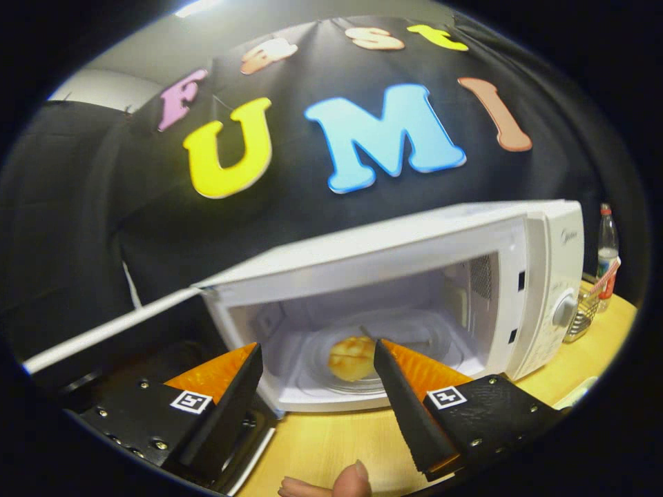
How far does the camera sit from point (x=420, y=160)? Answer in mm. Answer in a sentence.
From the lens, point (x=420, y=160) is about 451mm away.
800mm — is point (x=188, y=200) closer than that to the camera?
Yep
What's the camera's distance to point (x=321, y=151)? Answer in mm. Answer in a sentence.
From the lens, point (x=321, y=151) is about 492mm away.
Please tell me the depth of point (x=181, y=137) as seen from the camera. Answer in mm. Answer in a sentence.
Looking through the camera, point (x=181, y=137) is about 557mm away.
